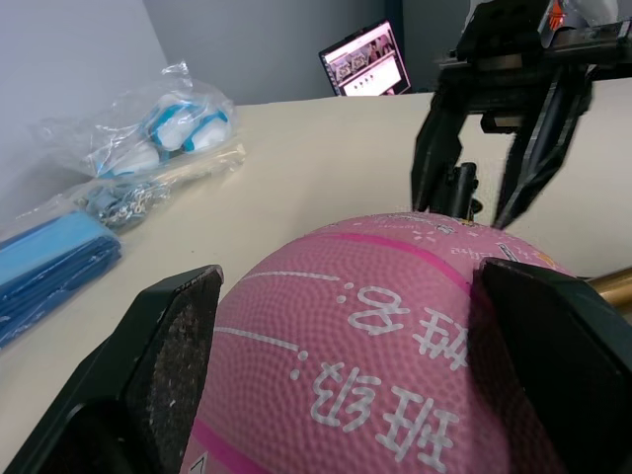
Question: How do the spot at (x=115, y=237) and the spot at (x=572, y=311) compare, which is closer to the camera?
Answer: spot at (x=572, y=311)

Question: Tell me the distance between the camera and the spot at (x=423, y=131). (in inches) Number only.
Answer: 8

Question: How far does the camera sit from the spot at (x=143, y=253) (inches)? Number only.
Answer: 17

Question: Is the spot at (x=578, y=330) out past 6 in from the camera? Yes or no?
Answer: No.

Question: How long would a straight line from the spot at (x=572, y=311) to the spot at (x=336, y=461) be (inches)? Number only.
Answer: 2

